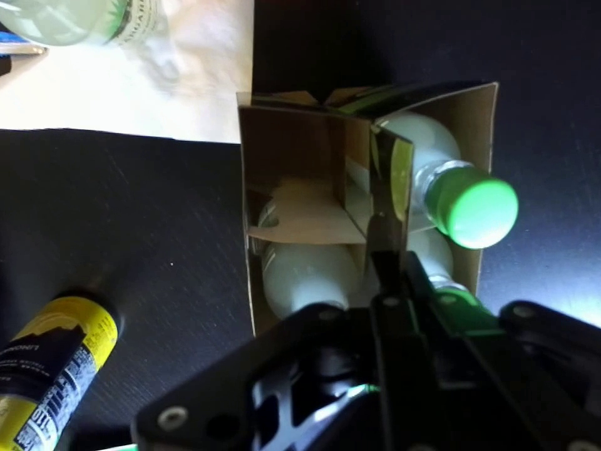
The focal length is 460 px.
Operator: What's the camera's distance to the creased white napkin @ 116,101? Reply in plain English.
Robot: Maybe 29.3 centimeters.
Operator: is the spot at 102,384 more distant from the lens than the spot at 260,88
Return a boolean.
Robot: true
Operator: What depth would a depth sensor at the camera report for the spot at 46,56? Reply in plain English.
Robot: Estimated at 28.0 centimeters.
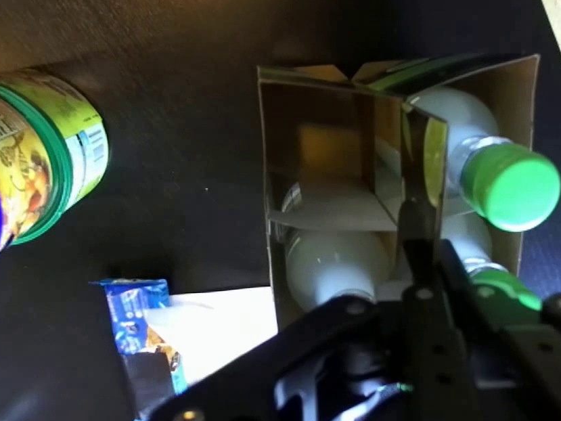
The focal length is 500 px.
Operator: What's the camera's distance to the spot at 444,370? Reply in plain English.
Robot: Maybe 8.7 centimeters.
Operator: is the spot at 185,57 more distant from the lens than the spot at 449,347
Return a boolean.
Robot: true
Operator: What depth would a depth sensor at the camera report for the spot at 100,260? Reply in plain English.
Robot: Estimated at 35.9 centimeters.
